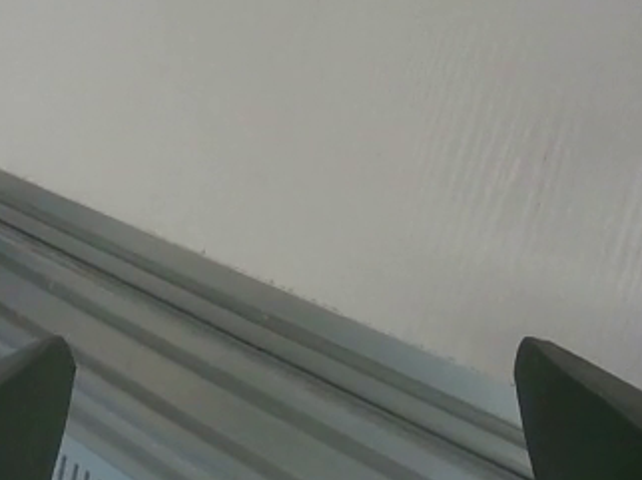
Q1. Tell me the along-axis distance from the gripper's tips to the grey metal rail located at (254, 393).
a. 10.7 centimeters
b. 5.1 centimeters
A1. a. 10.7 centimeters

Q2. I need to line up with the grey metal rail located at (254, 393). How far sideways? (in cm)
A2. Left: 1.8 centimeters

